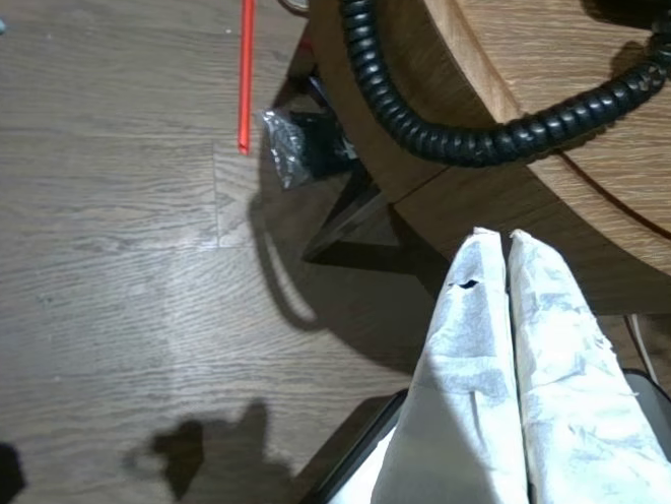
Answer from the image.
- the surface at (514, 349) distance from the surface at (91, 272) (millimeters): 752
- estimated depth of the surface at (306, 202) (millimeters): 849
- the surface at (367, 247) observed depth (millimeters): 858
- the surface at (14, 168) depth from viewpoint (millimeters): 790
